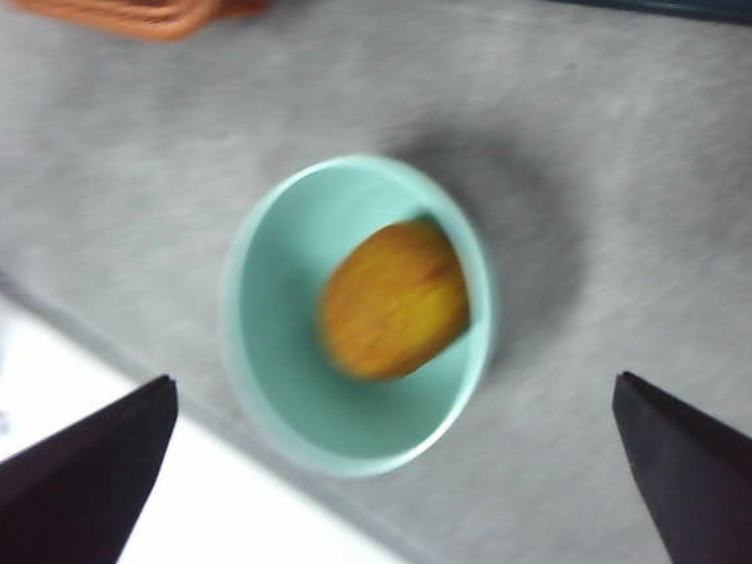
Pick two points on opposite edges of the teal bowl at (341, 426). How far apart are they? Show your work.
True span ≈ 11.9 cm
Edges: (273, 190), (438, 438)
Apparent span = √((438 − 273)² + (438 − 190)²) = 298 px
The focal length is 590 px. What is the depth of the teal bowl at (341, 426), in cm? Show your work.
Distance = focal length × true span ÷ apparent span = 590 × 11.9 ÷ 298 = 23.6 cm
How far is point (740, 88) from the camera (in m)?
0.215
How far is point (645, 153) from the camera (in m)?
0.230
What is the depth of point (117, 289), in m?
0.381
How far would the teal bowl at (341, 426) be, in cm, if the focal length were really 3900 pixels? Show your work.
Distance = focal length × true span ÷ apparent span = 3900 × 11.9 ÷ 298 = 155.7 cm
